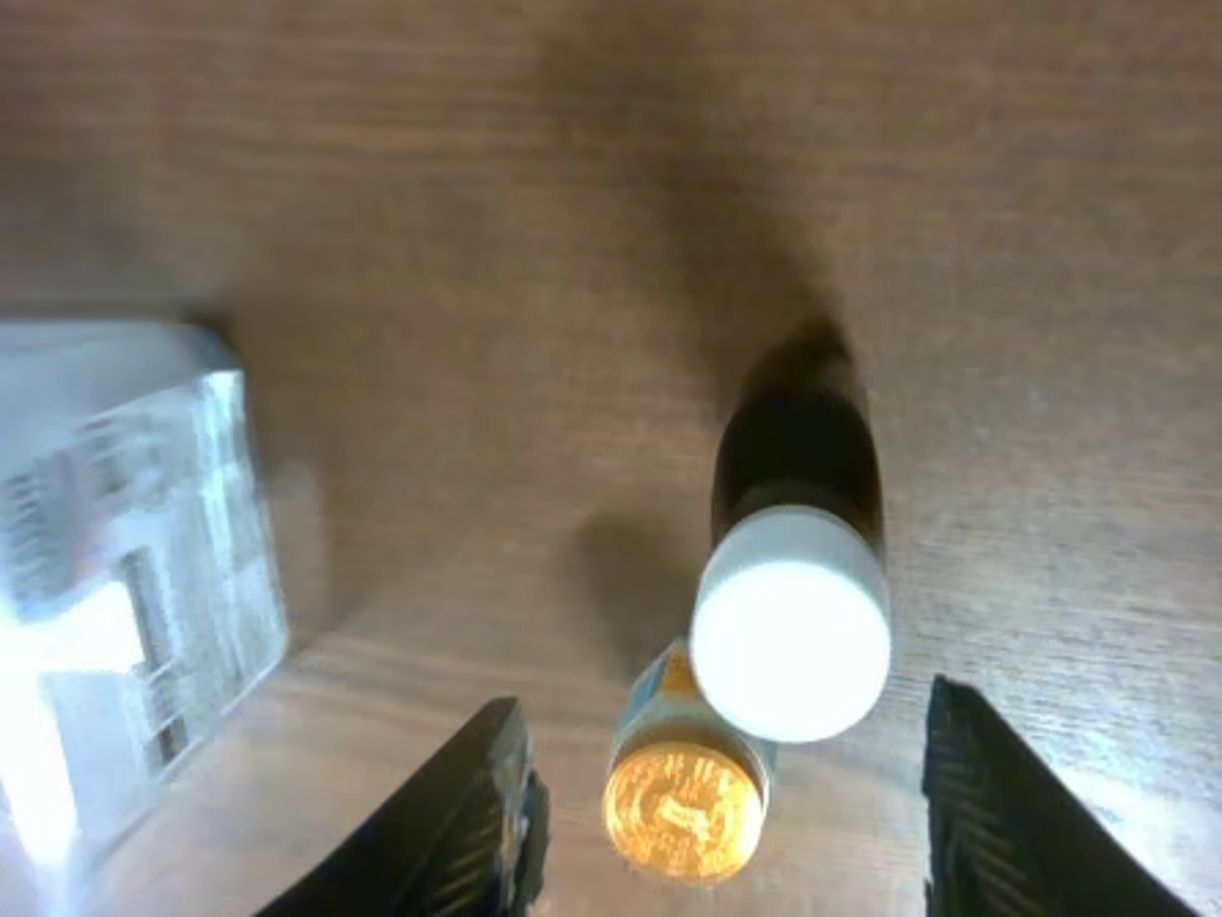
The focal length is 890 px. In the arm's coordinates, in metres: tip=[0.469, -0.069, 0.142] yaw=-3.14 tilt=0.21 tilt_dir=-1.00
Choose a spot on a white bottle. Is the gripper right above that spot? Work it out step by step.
White bottle: at (53, 627)
Where the gripper would land: (757, 414)
Offset right in the image ≈ -0.138 m
Offset up in the image ≈ -0.029 m
Image right, in the arm's axes = (cos(yaw), sin(yaw)) = (cos(-3.14), sin(-3.14)) = (-1.000, -0.002)
Image up, in the arm's axes = (-sin(yaw), cos(yaw)) = (0.002, -1.000)
Move = offset right * image right + offset up * image up = -0.138 * (-1.000, -0.002) + (-0.029) * (0.002, -1.000) = (0.138, 0.029) m
New position = tip + move = (0.469, -0.069) + (0.138, 0.029) = (0.607, -0.040) m
Length of the move = sqrt(0.138^2 + 0.029^2) = 0.141 m
Lined up (within 0.02 m)? 0.141 >= 0.02, so no
